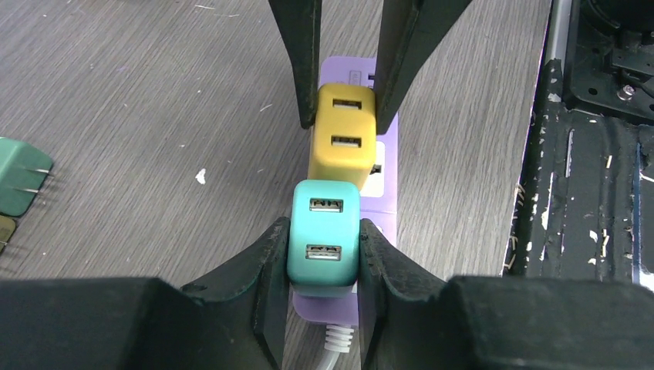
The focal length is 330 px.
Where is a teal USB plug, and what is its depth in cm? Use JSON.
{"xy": [323, 238], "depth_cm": 11.9}
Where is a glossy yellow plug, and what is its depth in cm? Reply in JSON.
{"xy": [344, 139], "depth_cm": 13.6}
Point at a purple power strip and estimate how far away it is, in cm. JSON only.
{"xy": [346, 69], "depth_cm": 20.6}
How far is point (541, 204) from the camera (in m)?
0.207
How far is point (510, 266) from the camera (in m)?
0.194
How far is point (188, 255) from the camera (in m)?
0.191
